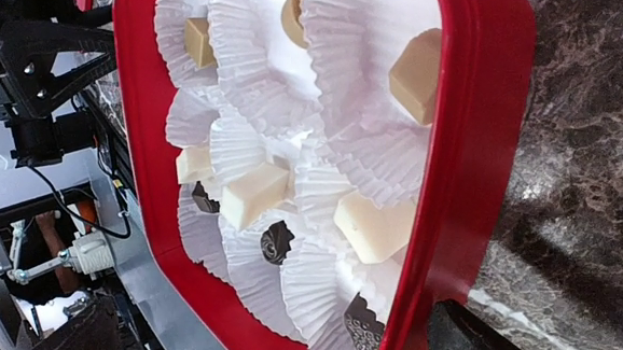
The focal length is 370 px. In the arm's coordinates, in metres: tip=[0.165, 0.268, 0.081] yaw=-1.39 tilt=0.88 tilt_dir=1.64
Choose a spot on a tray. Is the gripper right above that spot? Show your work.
Tray: at (489, 31)
Going straight down, the gripper lands at: (377, 256)
Offset right in the image ≈ 0.030 m
Offset up in the image ≈ 0.079 m
Image right, in the arm's axes = (cos(yaw), sin(yaw)) = (cos(-1.39), sin(-1.39)) = (0.180, -0.984)
Image up, in the arm's axes = (-sin(yaw), cos(yaw)) = (0.984, 0.180)
Move = offset right × image right + offset up × image up = 0.030 × (0.180, -0.984) + 0.079 × (0.984, 0.180) = (0.083, -0.015) m
New position = tip + move = (0.165, 0.268) + (0.083, -0.015) = (0.248, 0.253) m
Length of the move = √(0.083² + (-0.015)²) = 0.084 m
Lined up (within 0.02 m)? 0.084 ≥ 0.02, so no
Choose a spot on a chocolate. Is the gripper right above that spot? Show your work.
Chocolate: at (367, 332)
Going straight down, the gripper lands at: (377, 256)
Offset right in the image ≈ -0.003 m
Offset up in the image ≈ -0.051 m
Image right, in the arm's axes = (cos(yaw), sin(yaw)) = (cos(-1.39), sin(-1.39)) = (0.180, -0.984)
Image up, in the arm's axes = (-sin(yaw), cos(yaw)) = (0.984, 0.180)
Move = offset right × image right + offset up × image up = -0.003 × (0.180, -0.984) + (-0.051) × (0.984, 0.180) = (-0.051, -0.006) m
New position = tip + move = (0.165, 0.268) + (-0.051, -0.006) = (0.114, 0.262) m
Length of the move = √((-0.051)² + (-0.006)²) = 0.051 m
Lined up (within 0.02 m)? 0.051 ≥ 0.02, so no
